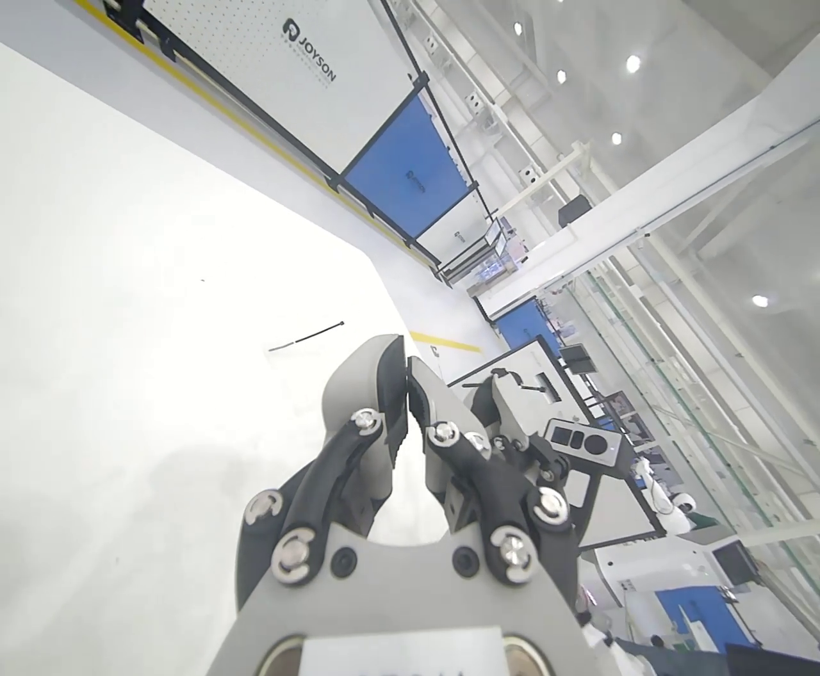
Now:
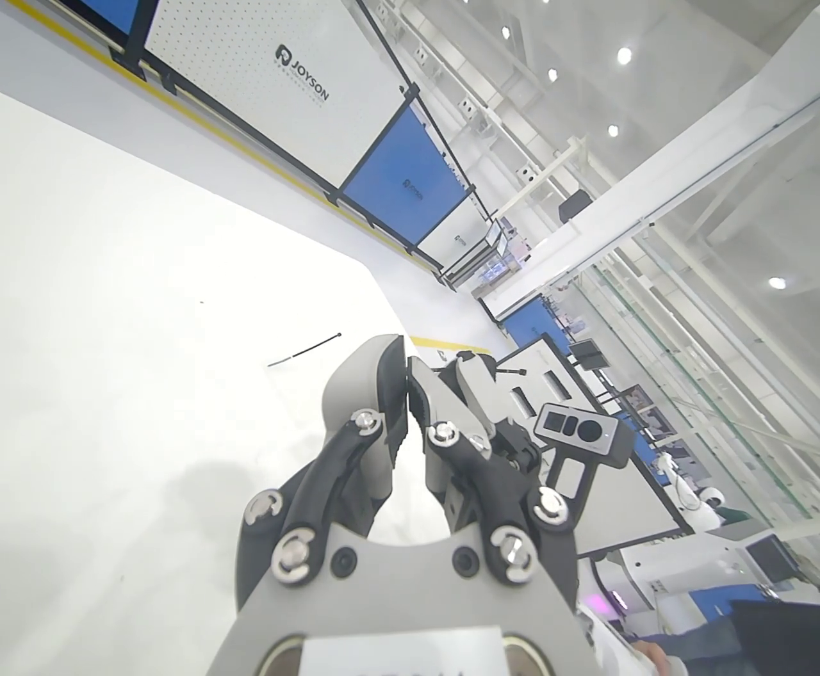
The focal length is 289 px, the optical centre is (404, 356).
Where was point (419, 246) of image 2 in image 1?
[418, 239]
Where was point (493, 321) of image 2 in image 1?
[486, 320]
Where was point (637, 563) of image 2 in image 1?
[609, 562]
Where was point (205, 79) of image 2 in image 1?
[208, 48]
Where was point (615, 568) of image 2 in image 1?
[588, 566]
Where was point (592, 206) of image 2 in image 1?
[591, 212]
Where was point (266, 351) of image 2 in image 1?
[265, 334]
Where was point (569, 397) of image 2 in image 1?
[559, 399]
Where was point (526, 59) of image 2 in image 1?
[536, 58]
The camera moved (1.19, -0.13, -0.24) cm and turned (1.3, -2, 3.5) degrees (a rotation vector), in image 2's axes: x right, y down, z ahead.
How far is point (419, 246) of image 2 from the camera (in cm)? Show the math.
Same point in image 1: (418, 239)
Lens distortion: small
Without the rotation = (418, 239) rotated by (-1.3, 2, -3.5) degrees = (421, 245)
Shift in x = 421 - 419 = 2 px, too small to triangulate
Depth by eye: about 311.2 cm
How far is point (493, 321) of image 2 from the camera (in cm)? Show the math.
Same point in image 1: (486, 320)
Lens distortion: small
Without the rotation = (486, 320) rotated by (-1.3, 2, -3.5) degrees = (495, 321)
Shift in x = 495 - 493 = 2 px, too small to triangulate
Depth by eye: about 403.5 cm
